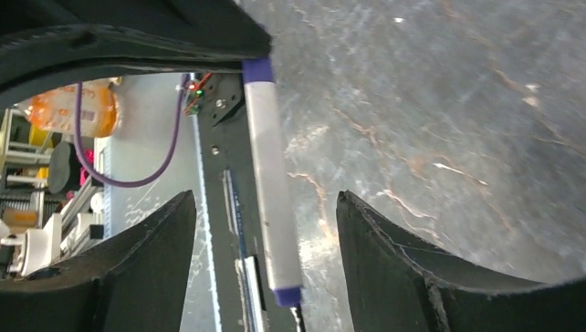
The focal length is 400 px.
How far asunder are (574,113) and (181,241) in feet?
0.635

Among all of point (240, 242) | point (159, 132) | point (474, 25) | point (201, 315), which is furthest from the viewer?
point (159, 132)

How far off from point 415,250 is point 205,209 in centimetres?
38.2

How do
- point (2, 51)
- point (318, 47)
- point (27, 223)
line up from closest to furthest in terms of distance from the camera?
1. point (2, 51)
2. point (318, 47)
3. point (27, 223)

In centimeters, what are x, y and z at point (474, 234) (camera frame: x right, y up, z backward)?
(10.1, -3.8, -22.7)

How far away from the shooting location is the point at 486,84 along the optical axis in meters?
0.231

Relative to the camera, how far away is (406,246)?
0.093 m

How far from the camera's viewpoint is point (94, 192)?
0.779 meters

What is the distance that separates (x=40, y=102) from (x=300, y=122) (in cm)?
55.1

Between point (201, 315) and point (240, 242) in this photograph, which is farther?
point (201, 315)

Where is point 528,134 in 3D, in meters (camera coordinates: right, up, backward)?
(0.123, 0.017, -0.212)

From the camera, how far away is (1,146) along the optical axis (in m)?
3.935

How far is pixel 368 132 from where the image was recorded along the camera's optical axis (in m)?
0.291

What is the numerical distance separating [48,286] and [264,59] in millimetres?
135

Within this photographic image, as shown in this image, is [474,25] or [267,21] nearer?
[474,25]

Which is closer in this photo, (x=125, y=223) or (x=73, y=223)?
(x=125, y=223)

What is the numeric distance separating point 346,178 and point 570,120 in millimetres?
144

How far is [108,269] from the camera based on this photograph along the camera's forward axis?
7.5 cm

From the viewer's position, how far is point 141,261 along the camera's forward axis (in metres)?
0.086

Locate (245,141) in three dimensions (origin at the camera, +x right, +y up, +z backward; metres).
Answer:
(-0.050, 0.025, -0.406)

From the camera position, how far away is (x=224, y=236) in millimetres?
415

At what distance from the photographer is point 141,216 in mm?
596

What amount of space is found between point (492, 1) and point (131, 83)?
0.650 meters
